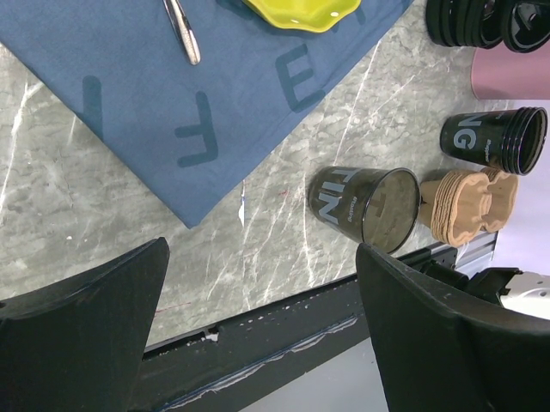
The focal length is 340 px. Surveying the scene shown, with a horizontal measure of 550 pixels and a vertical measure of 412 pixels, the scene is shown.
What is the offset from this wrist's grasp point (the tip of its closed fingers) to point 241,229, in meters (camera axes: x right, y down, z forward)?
(-0.026, 0.004, 0.190)

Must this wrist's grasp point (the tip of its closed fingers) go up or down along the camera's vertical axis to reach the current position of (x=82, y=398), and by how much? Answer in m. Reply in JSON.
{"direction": "down", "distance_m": 0.031}

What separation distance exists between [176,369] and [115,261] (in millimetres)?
265

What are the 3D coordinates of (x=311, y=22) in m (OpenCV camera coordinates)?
(0.034, -0.169, 0.304)

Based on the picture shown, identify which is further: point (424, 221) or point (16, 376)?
point (424, 221)

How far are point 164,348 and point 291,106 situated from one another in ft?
0.869

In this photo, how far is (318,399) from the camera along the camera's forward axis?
0.493 m

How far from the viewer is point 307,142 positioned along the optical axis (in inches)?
14.15

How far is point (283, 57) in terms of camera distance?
1.019 feet

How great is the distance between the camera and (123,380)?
107mm

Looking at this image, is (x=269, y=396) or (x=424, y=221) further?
(x=424, y=221)

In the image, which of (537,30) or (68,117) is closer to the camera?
(68,117)

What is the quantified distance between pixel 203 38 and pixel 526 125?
1.302 feet

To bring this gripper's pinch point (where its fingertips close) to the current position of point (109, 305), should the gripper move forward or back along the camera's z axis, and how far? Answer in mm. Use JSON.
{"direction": "back", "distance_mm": 52}

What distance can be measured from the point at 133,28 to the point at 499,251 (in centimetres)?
83.1

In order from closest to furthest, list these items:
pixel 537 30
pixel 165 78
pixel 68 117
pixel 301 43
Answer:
pixel 68 117 < pixel 165 78 < pixel 301 43 < pixel 537 30

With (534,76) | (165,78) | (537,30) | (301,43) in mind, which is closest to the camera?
(165,78)

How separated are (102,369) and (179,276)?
22.1cm

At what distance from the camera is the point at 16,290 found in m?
0.238

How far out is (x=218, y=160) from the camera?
293mm

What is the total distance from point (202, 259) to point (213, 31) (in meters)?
0.199

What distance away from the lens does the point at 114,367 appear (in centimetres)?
10.1

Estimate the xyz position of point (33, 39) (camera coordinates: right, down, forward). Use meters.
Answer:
(-0.146, -0.103, 0.202)

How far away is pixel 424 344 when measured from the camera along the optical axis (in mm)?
82

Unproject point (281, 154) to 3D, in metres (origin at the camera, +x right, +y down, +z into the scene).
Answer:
(0.008, -0.055, 0.343)

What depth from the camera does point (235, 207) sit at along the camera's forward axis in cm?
32.7

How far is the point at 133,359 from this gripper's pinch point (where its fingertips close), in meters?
0.065
